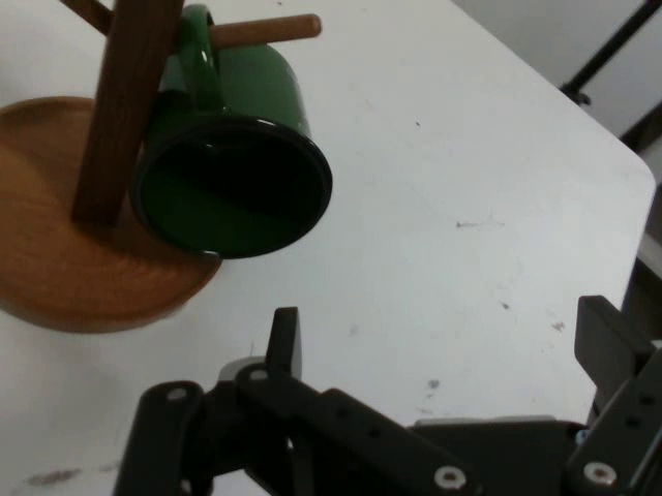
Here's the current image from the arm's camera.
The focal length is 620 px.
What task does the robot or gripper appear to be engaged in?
The task appears to involve placing a mug on a wooden stand or removing it from one.

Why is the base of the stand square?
The base of the stand is not square; it is round.

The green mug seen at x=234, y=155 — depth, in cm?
34.6

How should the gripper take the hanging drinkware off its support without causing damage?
It should grip the item securely and slide the handle along the peg until it clears the free end, without tipping the stand.

